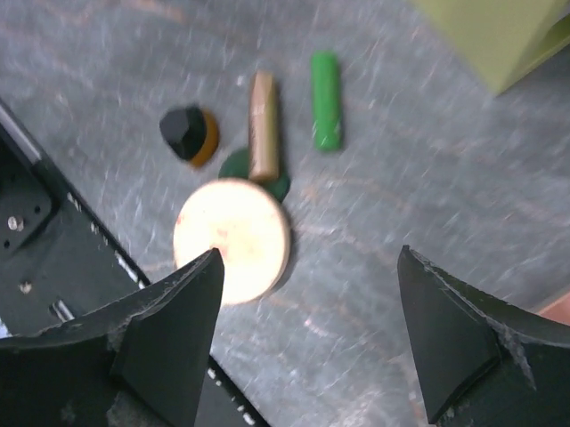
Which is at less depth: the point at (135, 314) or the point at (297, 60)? The point at (135, 314)
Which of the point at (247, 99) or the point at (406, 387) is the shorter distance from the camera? The point at (406, 387)
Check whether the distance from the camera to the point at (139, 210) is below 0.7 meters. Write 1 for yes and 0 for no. 1
